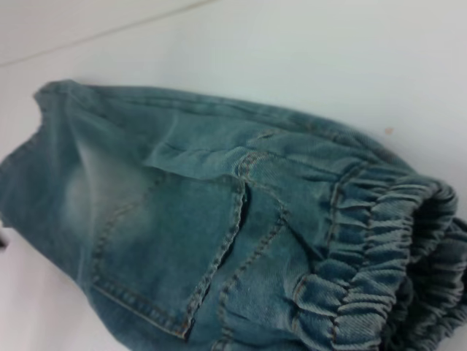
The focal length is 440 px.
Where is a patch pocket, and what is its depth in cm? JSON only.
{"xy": [164, 243], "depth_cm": 33.8}
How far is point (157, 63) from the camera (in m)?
0.453
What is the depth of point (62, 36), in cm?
60.5
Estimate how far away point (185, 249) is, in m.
0.325
